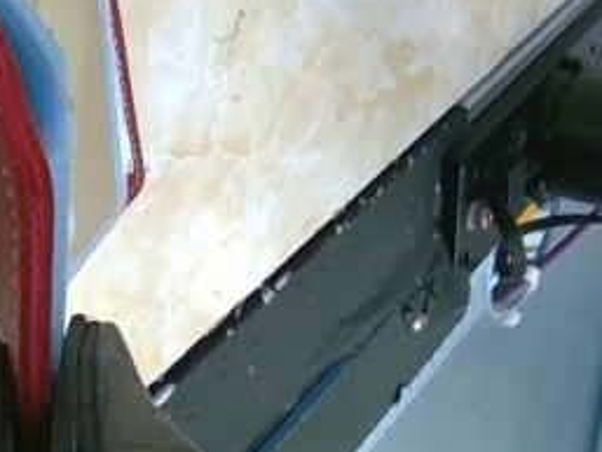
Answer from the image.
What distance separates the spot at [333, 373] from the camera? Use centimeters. 40.2 centimeters
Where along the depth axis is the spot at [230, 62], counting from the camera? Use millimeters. 286 millimeters
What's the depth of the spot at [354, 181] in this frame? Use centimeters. 38.0 centimeters
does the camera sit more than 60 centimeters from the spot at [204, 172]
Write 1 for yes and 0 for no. 0
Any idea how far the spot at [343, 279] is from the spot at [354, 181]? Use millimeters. 38 millimeters
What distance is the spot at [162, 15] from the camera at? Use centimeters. 25.3 centimeters
